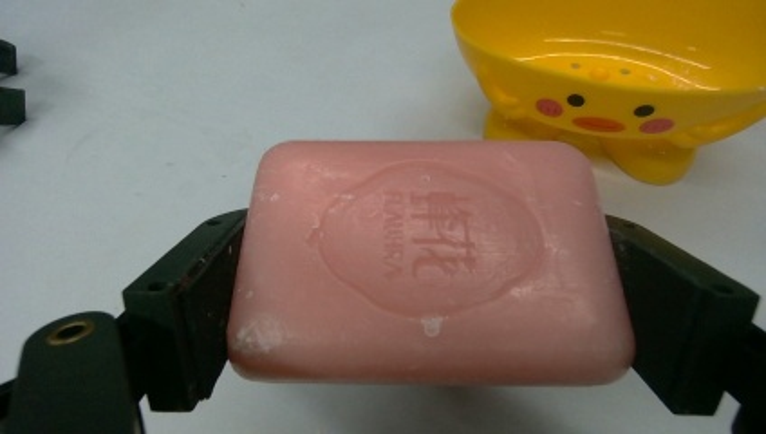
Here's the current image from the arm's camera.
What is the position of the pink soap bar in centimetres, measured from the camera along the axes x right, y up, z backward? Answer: (0.9, -1.1, -7.2)
